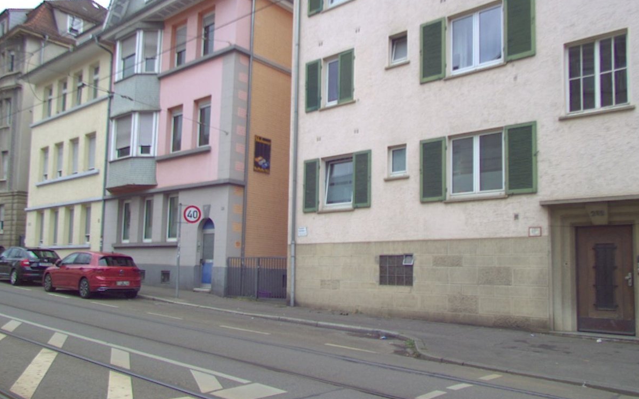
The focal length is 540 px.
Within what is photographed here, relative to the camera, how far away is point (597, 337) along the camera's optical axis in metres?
10.6

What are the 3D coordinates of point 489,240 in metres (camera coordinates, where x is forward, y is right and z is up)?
(11.97, 3.77, -0.89)

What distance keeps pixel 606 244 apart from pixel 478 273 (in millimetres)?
2588

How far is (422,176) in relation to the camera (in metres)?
13.2

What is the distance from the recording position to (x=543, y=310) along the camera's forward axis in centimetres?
1100

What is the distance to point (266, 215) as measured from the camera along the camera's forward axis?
19.5 metres

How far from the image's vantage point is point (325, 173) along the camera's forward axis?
1553 cm

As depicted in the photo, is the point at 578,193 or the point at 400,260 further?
the point at 400,260

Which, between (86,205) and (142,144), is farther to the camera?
(86,205)

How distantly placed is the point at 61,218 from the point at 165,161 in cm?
900

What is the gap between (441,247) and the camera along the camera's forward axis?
1267 centimetres

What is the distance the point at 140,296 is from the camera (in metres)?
16.7

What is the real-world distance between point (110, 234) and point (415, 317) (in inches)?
604

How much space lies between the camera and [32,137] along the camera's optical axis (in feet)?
96.9

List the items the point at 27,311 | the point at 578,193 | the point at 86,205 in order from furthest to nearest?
the point at 86,205
the point at 27,311
the point at 578,193

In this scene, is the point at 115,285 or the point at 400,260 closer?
the point at 400,260

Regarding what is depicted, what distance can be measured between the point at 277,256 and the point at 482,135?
31.6 feet

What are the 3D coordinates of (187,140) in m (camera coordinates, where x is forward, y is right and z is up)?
(20.03, -4.94, 2.14)

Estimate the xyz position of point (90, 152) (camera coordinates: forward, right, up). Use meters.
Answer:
(25.59, -10.97, 2.18)

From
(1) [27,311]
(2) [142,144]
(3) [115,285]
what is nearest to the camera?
(1) [27,311]

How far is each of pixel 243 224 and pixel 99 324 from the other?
7.06 meters

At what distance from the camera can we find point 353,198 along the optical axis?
15116mm

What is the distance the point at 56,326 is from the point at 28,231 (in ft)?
65.4
